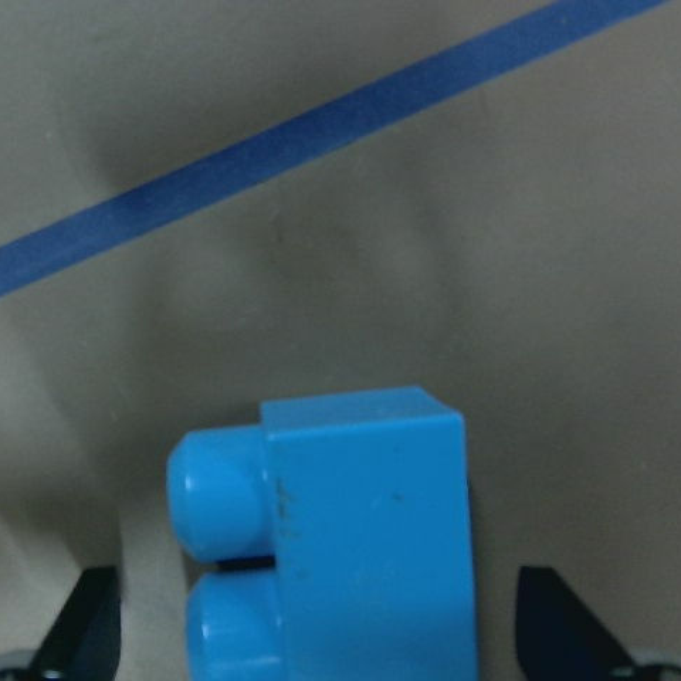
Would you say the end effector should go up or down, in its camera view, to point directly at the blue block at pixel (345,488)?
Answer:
up
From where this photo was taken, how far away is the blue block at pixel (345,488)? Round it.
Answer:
12 centimetres
